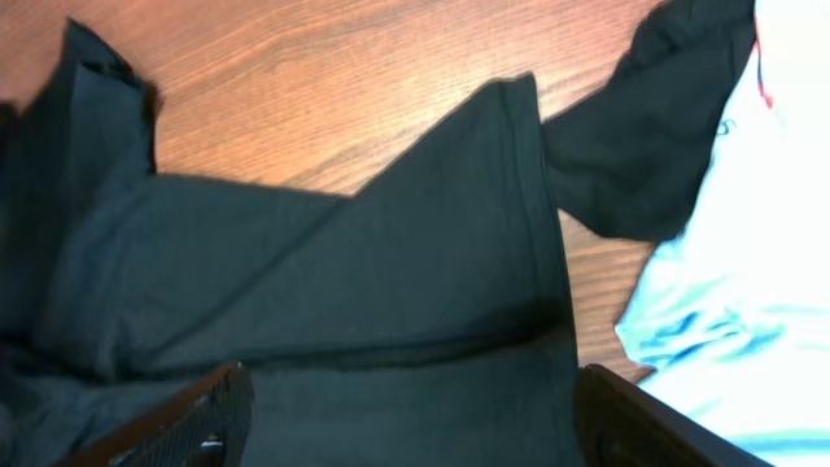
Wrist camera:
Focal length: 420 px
Is the cloth near column 724, row 323 right of the gripper or left of it?
right

What is the forward (approach-axis) distance from the jaw tips to the cloth near column 724, row 323? (in m)
0.143 metres

